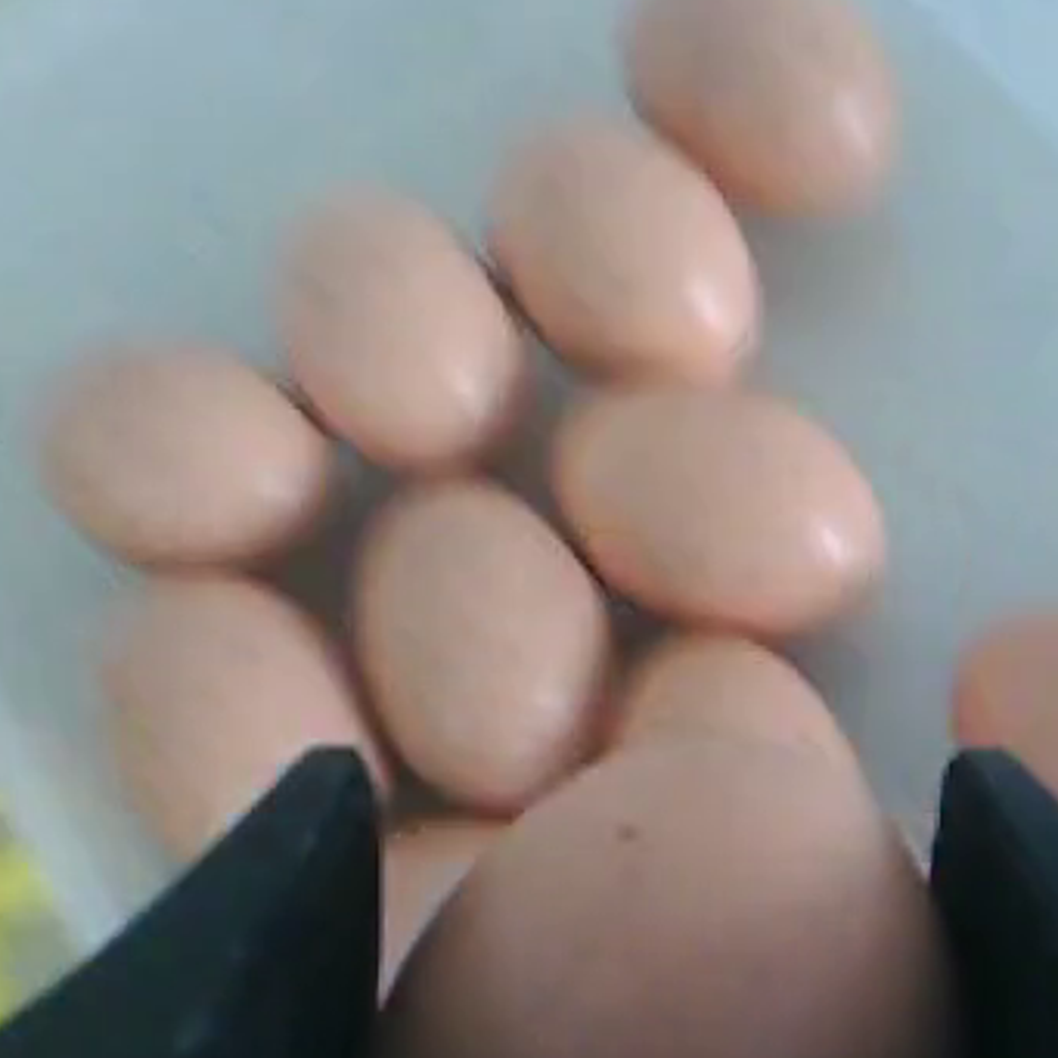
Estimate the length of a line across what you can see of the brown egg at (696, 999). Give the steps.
Physical span ≈ 3.9 cm
Endpoints: (389, 999), (954, 999)
Apparent span = 954 - 389 = 565 px
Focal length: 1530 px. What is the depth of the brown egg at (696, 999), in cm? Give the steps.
Distance = focal length * physical span / apparent span = 1530 * 3.9 / 565 = 10.6 cm
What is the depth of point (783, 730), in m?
0.243
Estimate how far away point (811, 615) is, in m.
0.256
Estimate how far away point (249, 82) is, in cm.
35.7
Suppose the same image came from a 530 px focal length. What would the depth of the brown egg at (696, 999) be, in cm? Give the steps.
Distance = focal length * physical span / apparent span = 530 * 3.9 / 565 = 3.7 cm
